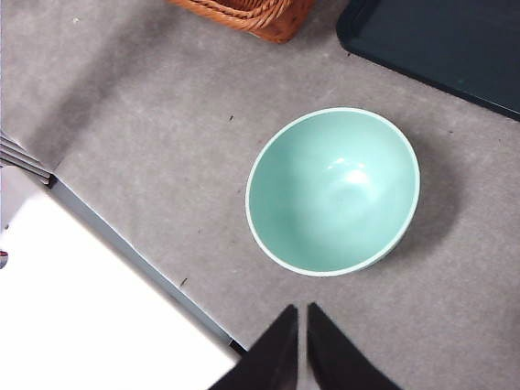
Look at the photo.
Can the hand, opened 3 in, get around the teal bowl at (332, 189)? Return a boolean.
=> False
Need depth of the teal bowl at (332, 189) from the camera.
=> Roughly 33.1 cm.
